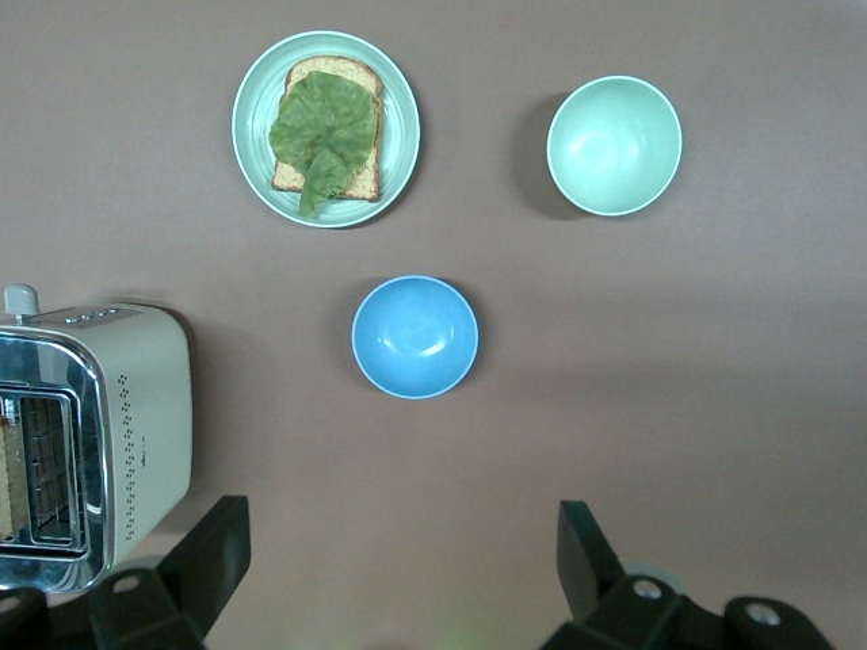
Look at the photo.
[request] How wide must the gripper open to fit around the blue bowl seen at 413,325?
(a) 5 inches
(b) 11 inches
[reply] (a)
[request] I need the width of the green bowl seen at 615,138.
(a) 11 inches
(b) 5 inches
[reply] (b)
